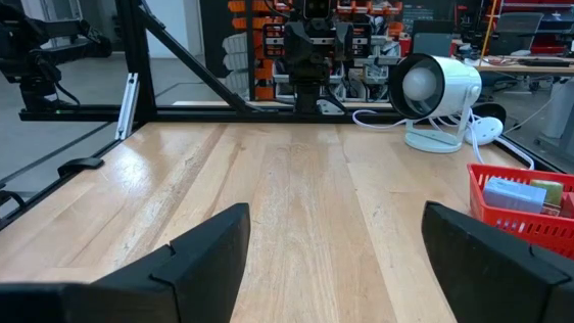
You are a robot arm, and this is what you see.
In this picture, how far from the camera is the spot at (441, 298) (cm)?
Depth: 27.9 cm.
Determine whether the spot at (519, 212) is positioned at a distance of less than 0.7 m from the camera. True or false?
True.
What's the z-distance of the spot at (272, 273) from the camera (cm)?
Close to 31.3 cm.
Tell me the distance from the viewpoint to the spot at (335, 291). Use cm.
Its depth is about 29.0 cm.
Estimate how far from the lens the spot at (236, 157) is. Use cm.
Depth: 55.1 cm.
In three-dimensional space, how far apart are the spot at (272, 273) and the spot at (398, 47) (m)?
Approximately 2.118 m.
